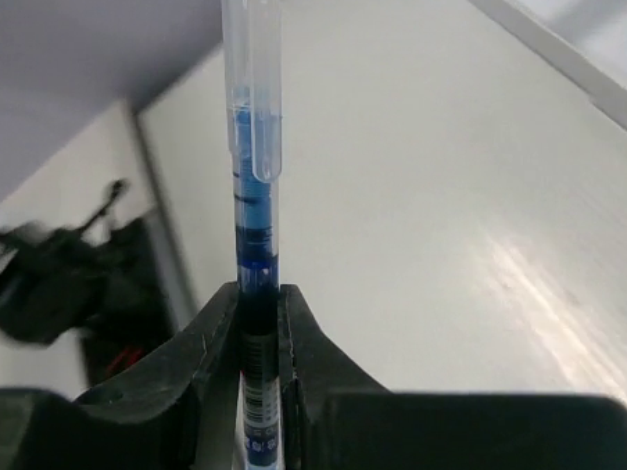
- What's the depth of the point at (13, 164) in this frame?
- 647 millimetres
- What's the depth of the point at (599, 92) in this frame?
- 343 millimetres
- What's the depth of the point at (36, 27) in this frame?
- 542 millimetres
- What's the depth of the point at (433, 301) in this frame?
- 361 millimetres
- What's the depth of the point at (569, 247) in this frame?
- 333 millimetres
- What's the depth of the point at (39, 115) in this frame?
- 614 millimetres
